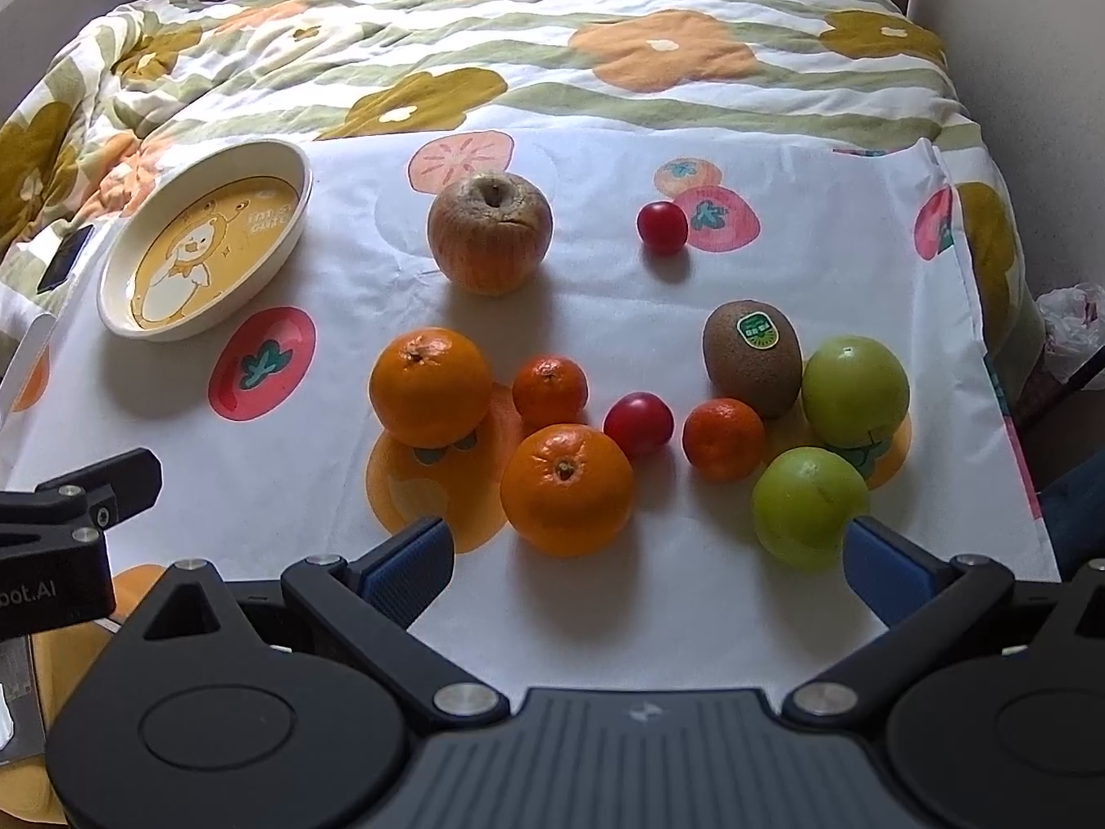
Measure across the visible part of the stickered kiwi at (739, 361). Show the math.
True size ≈ 4.8 cm
Edges: (705, 366), (801, 354)
Apparent size = √((801 − 705)² + (366 − 354)²) = 97 px
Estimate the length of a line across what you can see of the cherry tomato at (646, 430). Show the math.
True size ≈ 3.1 cm
Edges: (617, 401), (663, 447)
Apparent size = √((663 − 617)² + (447 − 401)²) = 65 px
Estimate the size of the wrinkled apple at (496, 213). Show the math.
True size ≈ 7.0 cm
Edges: (459, 287), (516, 174)
Apparent size = √((516 − 459)² + (287 − 174)²) = 127 px
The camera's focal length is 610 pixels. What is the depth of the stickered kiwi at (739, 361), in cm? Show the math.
Distance from the camera = focal length × true size ÷ apparent size = 610 × 4.8 ÷ 97 = 30.2 cm
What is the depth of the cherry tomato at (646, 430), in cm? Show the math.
Distance from the camera = focal length × true size ÷ apparent size = 610 × 3.1 ÷ 65 = 29.1 cm
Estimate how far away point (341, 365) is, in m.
0.33
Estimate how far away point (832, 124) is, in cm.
73.9
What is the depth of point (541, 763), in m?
0.05
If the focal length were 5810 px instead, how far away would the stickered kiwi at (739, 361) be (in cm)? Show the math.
Distance from the camera = focal length × true size ÷ apparent size = 5810 × 4.8 ÷ 97 = 287.5 cm
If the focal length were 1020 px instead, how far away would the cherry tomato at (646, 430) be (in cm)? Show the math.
Distance from the camera = focal length × true size ÷ apparent size = 1020 × 3.1 ÷ 65 = 48.6 cm
